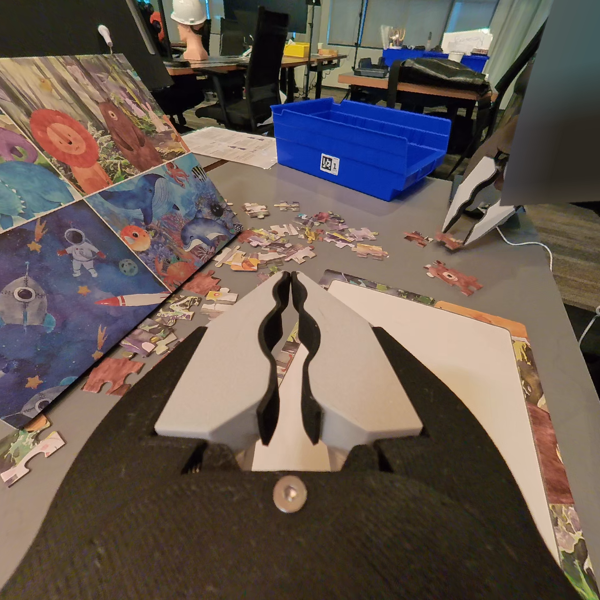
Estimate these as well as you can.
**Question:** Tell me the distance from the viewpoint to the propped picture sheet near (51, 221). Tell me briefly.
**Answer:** The camera is separated from the propped picture sheet near (51, 221) by 0.221 meters.

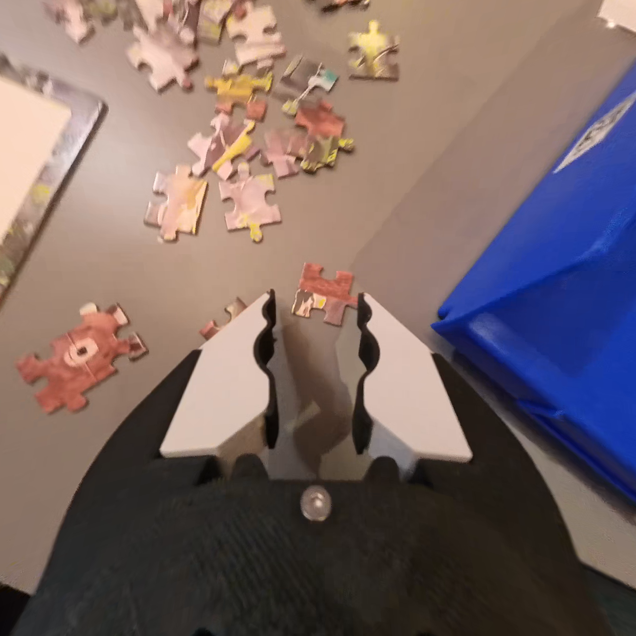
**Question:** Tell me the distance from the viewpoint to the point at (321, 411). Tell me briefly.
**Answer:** The camera is separated from the point at (321, 411) by 0.161 meters.

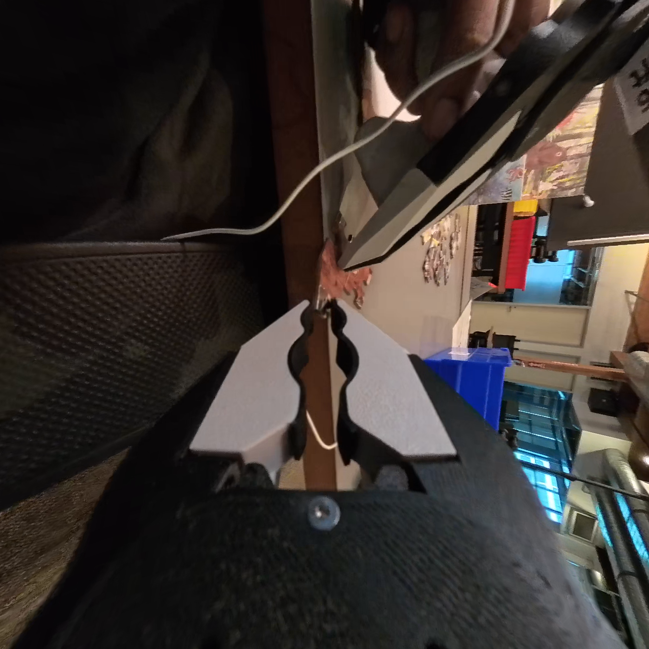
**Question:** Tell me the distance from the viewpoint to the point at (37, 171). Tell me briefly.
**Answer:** The camera is separated from the point at (37, 171) by 0.106 meters.

